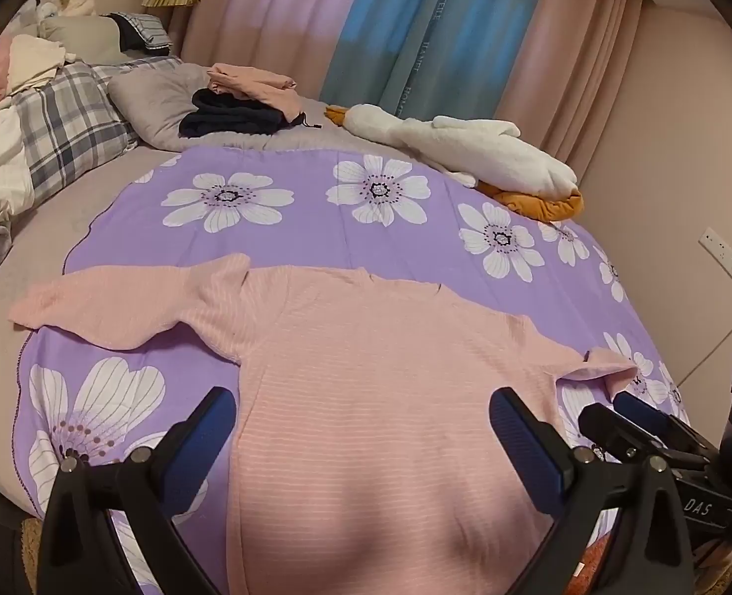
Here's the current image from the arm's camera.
Could you estimate how far the spot at (467, 98) is from the camera?
(A) 55.8 centimeters
(B) 117.2 centimeters
-> (B)
Assess if the spot at (270, 181) is at a larger distance from the camera than the spot at (367, 62).
(A) No
(B) Yes
-> (A)
Which is the more distant of the spot at (458, 504) and the spot at (463, 110)?
(A) the spot at (458, 504)
(B) the spot at (463, 110)
-> (B)
distance from camera to the spot at (494, 249)?
(A) 30.8 centimeters
(B) 61.4 centimeters
(C) 15.5 centimeters
(D) 122.4 centimeters
-> (B)
Camera distance of the spot at (241, 435)?
(A) 14.9 centimeters
(B) 21.2 centimeters
(C) 30.1 centimeters
(D) 42.9 centimeters
-> (B)
The spot at (241, 435) is how far from the spot at (367, 62)?
(A) 145.2 centimeters
(B) 89.3 centimeters
-> (A)
Give me the direct distance from the spot at (458, 504) to the spot at (270, 181).
(A) 20.3 centimeters
(B) 35.9 centimeters
(C) 63.2 centimeters
-> (C)
